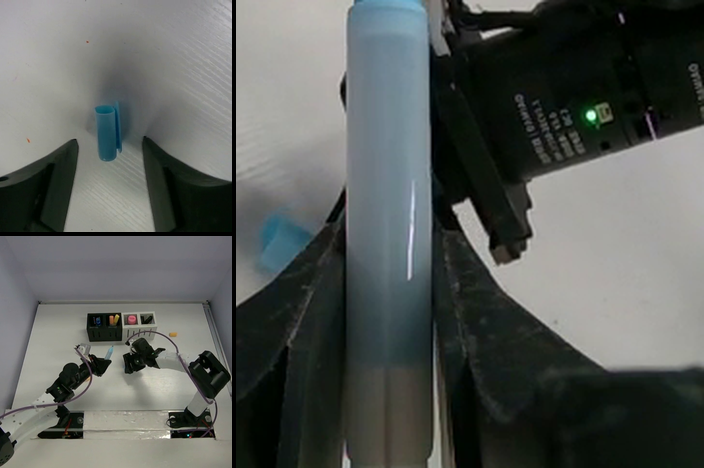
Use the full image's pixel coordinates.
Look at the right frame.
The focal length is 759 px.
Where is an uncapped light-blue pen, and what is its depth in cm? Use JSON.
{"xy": [386, 188], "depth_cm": 12.2}
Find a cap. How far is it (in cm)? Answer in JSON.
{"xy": [277, 242], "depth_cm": 33.6}
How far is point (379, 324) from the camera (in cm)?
11.5
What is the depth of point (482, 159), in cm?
25.6
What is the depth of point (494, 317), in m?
0.096
